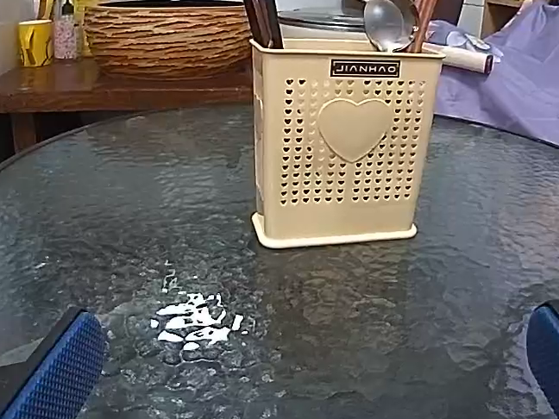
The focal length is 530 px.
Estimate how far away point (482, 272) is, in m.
0.402
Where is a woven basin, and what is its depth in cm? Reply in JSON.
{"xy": [168, 38], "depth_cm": 93.4}
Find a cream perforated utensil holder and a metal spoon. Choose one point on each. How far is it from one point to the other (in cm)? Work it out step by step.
Cream perforated utensil holder: pixel (342, 147), depth ≈ 40.2 cm
Metal spoon: pixel (389, 21), depth ≈ 42.3 cm
Gap across the image ≈ 11.2 cm
Depth gap = 42.3 − 40.2 = 2.1 cm
Total distance = √(gap across the image² + depth gap²) = √(11.2² + 2.1²) = 11.4 cm
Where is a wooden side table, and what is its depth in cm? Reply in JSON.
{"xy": [76, 93], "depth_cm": 89.7}
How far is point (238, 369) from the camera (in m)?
0.283
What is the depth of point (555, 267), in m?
0.411
